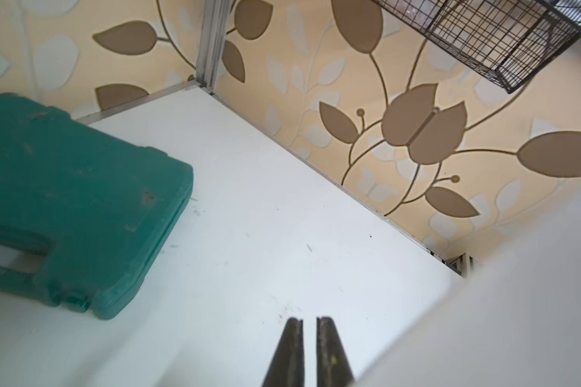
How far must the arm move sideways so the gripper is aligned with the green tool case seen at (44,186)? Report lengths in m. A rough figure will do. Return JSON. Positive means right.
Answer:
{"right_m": -0.28}
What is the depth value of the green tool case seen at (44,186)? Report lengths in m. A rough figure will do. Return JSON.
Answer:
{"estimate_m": 0.27}
